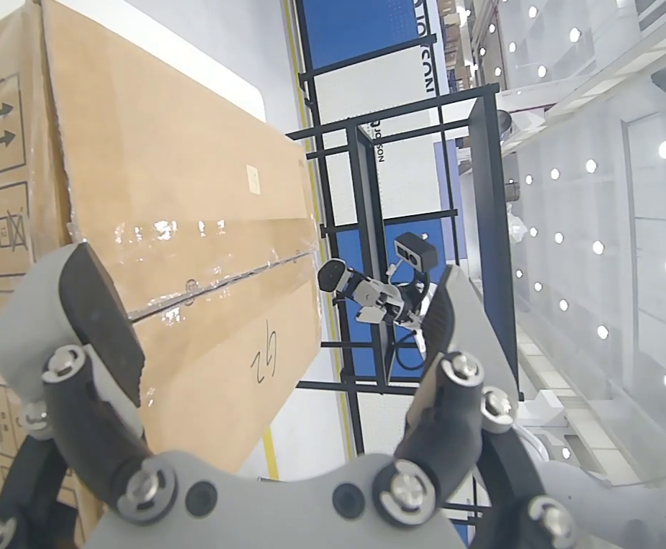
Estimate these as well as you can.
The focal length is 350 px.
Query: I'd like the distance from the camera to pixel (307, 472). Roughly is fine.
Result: Around 2.4 m.
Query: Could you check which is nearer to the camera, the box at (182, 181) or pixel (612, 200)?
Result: The box at (182, 181).
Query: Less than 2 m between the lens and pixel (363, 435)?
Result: No.
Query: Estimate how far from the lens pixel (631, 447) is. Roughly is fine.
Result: Around 3.9 m.
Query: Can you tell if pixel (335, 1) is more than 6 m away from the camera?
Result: No.
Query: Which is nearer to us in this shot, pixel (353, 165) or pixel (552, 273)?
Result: Pixel (353, 165).
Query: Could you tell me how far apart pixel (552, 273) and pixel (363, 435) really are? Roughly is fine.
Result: Around 3.7 m.
